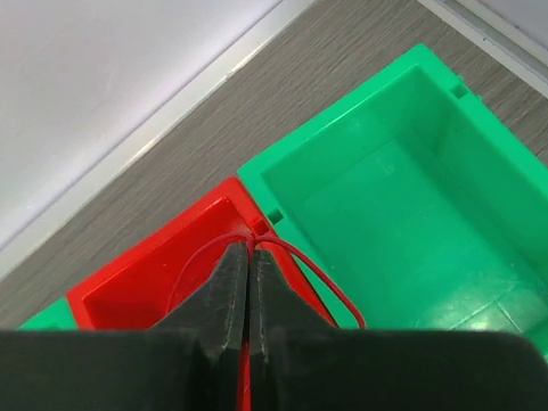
Point (358, 10) appears at a camera distance of 34.3 centimeters.
From the lens, point (392, 278) is about 28.2 centimeters away.
The range from the camera to point (121, 270) is 24.4 centimeters.
The vector from point (390, 339) to point (345, 55) has a length of 32.7 centimeters.
Of point (345, 55) and point (390, 339), the one with the larger depth is point (345, 55).
The distance from the camera to point (169, 212) is 33.5 centimeters.
